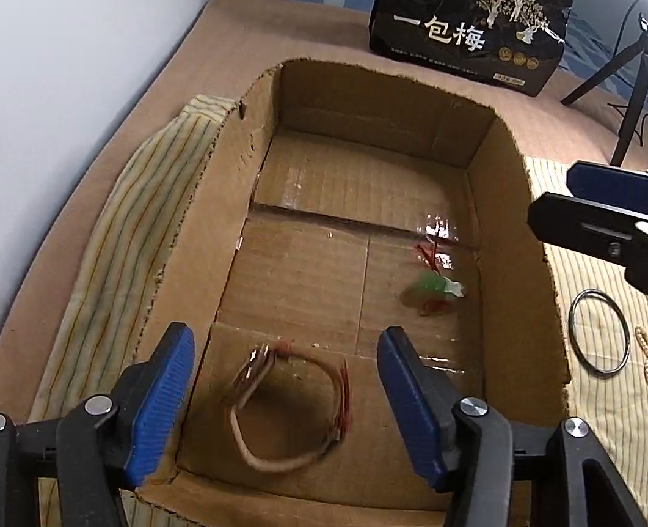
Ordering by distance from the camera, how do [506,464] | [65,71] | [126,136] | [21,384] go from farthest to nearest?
1. [126,136]
2. [65,71]
3. [21,384]
4. [506,464]

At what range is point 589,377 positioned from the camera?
204 mm

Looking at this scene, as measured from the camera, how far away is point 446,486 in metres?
0.067

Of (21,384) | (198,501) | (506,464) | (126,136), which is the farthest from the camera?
(126,136)

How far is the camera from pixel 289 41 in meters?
0.370

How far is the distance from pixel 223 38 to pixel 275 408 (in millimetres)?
378

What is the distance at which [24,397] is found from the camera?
149 mm

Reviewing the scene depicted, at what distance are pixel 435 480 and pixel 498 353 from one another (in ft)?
0.466

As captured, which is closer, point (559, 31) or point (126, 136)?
point (126, 136)

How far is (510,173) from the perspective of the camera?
0.211 m

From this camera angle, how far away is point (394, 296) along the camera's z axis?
212mm

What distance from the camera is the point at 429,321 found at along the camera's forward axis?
0.206 m

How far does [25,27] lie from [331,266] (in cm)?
24.8

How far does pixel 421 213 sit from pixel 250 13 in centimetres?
35.3

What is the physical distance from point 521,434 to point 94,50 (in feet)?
1.115

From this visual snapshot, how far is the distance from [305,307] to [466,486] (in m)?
0.149

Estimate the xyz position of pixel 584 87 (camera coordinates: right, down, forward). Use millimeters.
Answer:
(362, -224, 377)

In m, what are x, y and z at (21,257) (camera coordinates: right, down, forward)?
(-0.205, -0.001, 0.197)

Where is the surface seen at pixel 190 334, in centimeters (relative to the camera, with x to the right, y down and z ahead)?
(-4.1, 2.2, 10.9)

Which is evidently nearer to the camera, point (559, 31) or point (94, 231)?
point (94, 231)

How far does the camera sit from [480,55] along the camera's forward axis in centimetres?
35.8

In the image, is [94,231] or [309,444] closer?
[309,444]

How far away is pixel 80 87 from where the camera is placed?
8.65 inches
